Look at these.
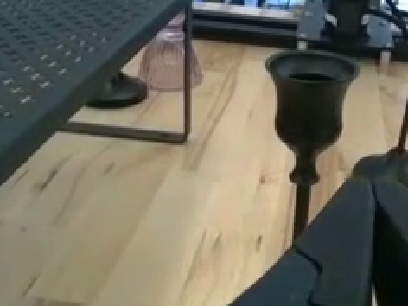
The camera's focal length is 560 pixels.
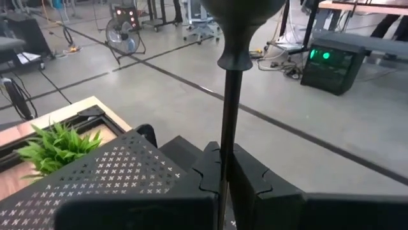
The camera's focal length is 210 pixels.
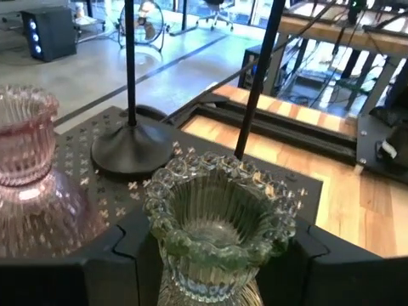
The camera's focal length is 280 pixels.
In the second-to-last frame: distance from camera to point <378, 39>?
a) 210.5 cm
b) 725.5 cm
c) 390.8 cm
a
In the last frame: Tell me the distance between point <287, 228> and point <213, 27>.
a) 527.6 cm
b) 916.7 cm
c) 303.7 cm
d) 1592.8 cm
a
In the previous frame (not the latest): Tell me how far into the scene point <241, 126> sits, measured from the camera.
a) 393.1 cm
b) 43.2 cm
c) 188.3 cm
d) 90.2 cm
c
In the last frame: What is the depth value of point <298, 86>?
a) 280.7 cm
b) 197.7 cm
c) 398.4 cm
a
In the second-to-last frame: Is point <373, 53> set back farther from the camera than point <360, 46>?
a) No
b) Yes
b
